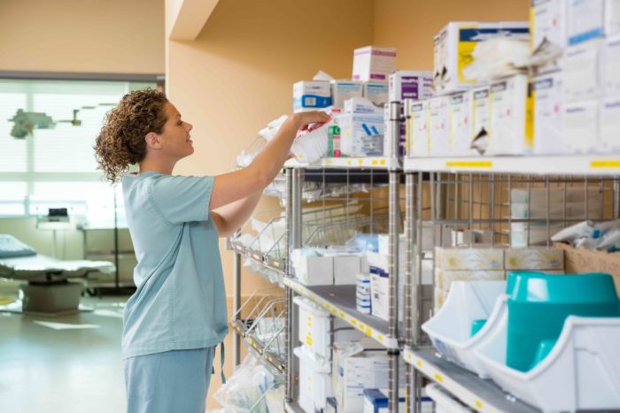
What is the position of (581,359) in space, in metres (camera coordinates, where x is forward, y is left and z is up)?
(1.49, -0.49, -0.28)

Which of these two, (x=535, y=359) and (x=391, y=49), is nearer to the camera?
(x=535, y=359)

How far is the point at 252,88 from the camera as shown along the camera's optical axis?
17.6 ft

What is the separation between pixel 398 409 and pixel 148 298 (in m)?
1.01

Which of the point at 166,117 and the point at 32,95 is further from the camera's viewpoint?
the point at 32,95

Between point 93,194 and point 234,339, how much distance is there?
182 inches

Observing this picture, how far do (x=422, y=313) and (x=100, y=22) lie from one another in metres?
5.77

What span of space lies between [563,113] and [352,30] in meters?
4.31

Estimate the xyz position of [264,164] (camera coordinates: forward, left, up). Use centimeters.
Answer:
(265, 15, 13)

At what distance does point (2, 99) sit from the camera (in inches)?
343

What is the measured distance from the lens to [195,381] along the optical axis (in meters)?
2.85

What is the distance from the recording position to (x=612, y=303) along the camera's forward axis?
1.65m

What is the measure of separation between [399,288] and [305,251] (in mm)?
985

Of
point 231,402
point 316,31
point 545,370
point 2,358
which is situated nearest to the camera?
point 545,370

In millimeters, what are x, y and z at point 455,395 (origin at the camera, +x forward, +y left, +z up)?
(1999, -354, -460)

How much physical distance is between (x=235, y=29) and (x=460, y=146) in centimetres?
375

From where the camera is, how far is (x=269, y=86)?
5.41 m

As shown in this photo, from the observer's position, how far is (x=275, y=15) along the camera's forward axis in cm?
539

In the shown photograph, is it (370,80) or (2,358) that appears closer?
(370,80)

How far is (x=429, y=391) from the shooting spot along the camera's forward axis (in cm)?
204

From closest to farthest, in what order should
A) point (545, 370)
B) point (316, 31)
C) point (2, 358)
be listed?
1. point (545, 370)
2. point (316, 31)
3. point (2, 358)

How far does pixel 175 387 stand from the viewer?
2.80 meters

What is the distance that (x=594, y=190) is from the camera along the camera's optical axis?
2.66 metres
